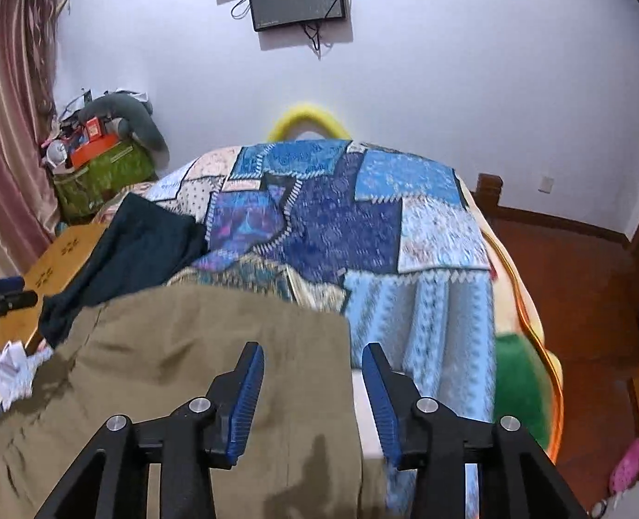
(1) Pixel (306, 91) is how far from the camera? Tell me briefly.
Solution: It's 1.154 m away.
(2) Pixel (341, 408) vs pixel (442, 233), which is nearer the lens? Tell me briefly.
Solution: Pixel (341, 408) is the nearer one.
(3) Which one is more distant from the lens: pixel (325, 124) or pixel (184, 351)? Tell me briefly.
Solution: Pixel (325, 124), it's more distant.
(4) Along the optical axis, what's the offset from pixel (203, 378) to pixel (105, 96)? Tell me briefly.
Solution: By about 0.841 m.
(5) Distance, pixel (184, 351) to pixel (341, 408)? Tell me briefly.
Solution: About 0.154 m.
